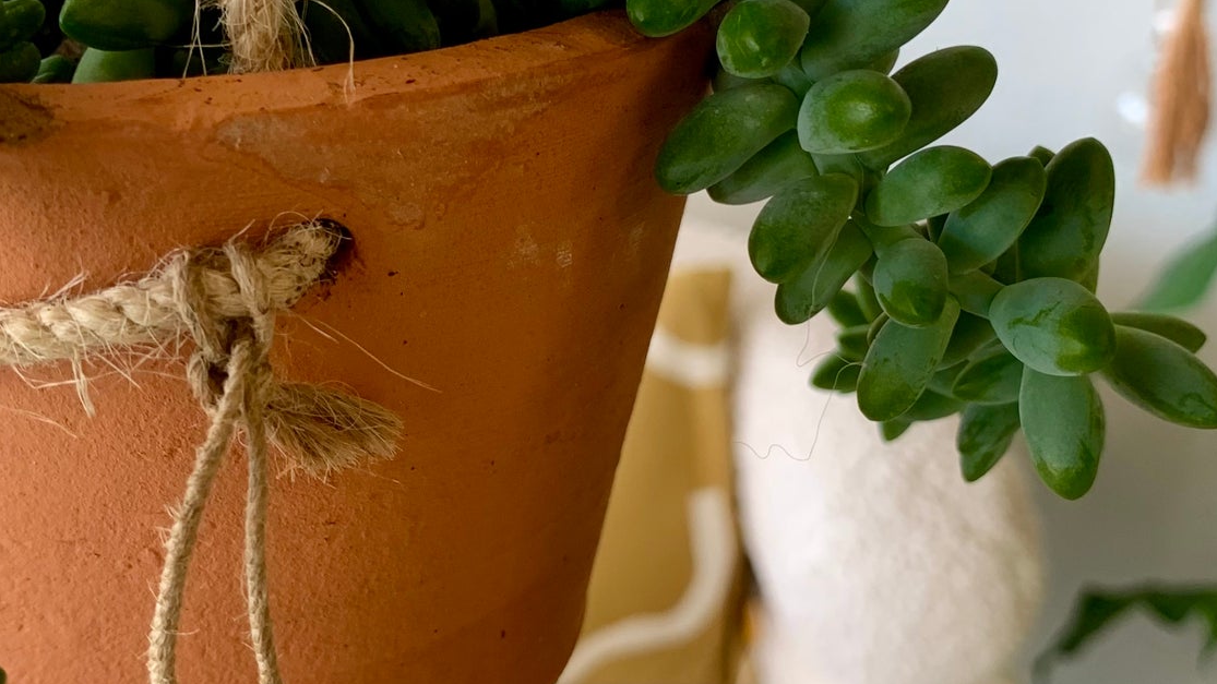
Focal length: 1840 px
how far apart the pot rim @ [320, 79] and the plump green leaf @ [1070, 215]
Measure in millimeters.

About 151 mm.

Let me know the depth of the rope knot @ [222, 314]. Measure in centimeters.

About 32.8 cm.

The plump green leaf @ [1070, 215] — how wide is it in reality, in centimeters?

About 1.4 cm.

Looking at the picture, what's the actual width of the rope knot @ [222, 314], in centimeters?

About 1.6 cm.

